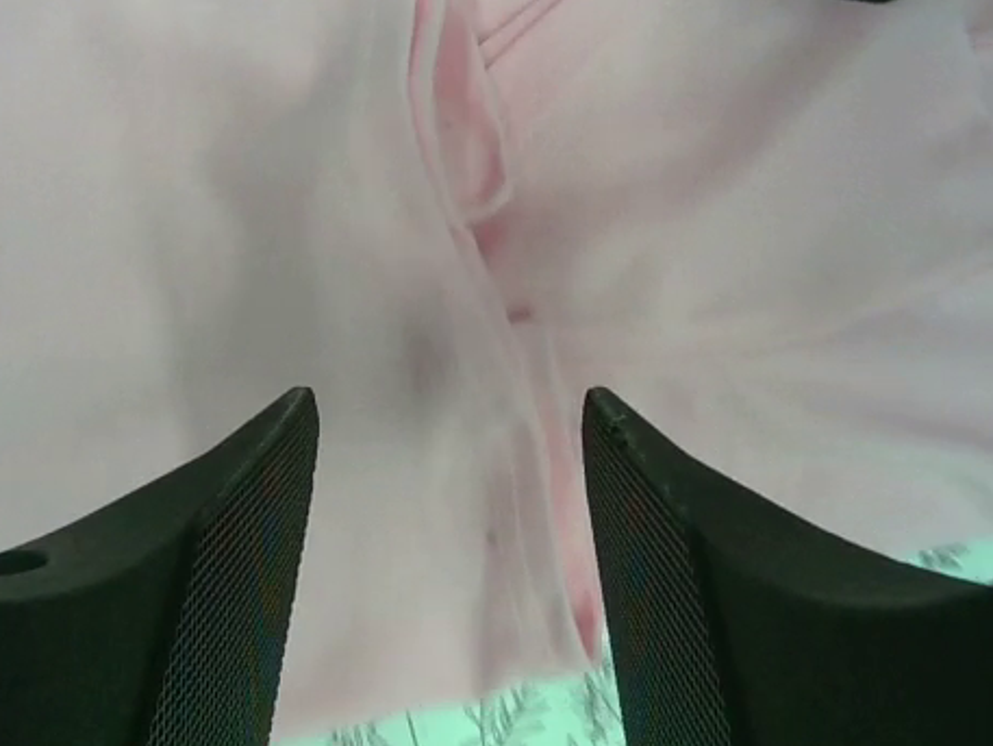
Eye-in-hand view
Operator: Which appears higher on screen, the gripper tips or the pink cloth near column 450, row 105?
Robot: the pink cloth near column 450, row 105
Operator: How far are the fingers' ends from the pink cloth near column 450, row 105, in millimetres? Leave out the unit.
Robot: 103
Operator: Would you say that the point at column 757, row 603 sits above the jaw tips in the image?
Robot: no
